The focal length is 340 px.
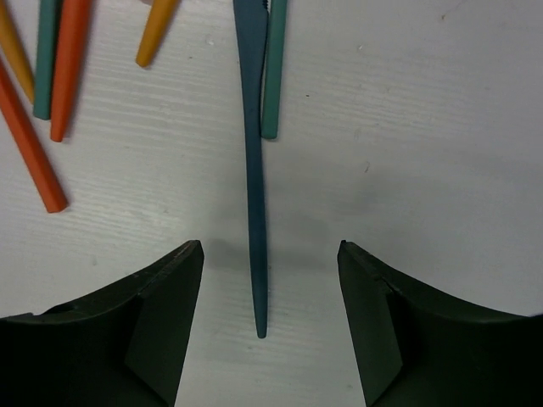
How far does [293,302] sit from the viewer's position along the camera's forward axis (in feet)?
0.566

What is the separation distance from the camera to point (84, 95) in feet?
0.451

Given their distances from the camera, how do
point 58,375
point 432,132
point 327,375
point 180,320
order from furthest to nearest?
point 327,375, point 432,132, point 180,320, point 58,375

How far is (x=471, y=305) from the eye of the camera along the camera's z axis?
0.251 feet

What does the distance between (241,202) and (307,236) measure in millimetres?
36

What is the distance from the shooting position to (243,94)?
139 millimetres

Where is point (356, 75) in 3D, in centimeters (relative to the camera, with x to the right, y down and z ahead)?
(3.7, -5.3, 13.9)

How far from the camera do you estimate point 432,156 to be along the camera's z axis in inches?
5.94

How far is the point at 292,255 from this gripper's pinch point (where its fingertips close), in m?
0.020

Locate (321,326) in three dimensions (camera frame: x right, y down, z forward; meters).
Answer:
(0.029, 0.067, 0.178)

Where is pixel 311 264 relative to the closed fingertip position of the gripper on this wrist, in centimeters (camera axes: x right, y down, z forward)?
(2.1, 1.0, 1.7)

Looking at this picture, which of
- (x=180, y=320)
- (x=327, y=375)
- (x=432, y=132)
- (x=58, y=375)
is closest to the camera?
(x=58, y=375)

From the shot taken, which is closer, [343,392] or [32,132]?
[32,132]

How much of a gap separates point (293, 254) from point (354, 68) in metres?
0.088

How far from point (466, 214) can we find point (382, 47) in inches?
3.48

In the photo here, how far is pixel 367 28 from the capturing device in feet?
0.437

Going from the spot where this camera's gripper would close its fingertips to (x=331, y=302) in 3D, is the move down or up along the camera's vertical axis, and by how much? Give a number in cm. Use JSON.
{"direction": "down", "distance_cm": 3.1}

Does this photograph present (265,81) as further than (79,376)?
Yes

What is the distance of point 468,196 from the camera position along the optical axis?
0.158m

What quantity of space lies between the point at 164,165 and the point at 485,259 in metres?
0.165

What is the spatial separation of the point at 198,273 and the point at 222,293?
0.025 metres

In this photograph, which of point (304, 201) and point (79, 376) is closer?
point (79, 376)

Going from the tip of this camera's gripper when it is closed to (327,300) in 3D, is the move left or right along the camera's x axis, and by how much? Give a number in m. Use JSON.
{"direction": "right", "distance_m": 0.030}

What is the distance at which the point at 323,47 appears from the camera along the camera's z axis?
0.135 m

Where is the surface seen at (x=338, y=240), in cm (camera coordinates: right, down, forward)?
(3.4, 1.9, 16.2)

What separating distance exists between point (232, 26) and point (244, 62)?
14mm

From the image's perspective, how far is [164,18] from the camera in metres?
0.129
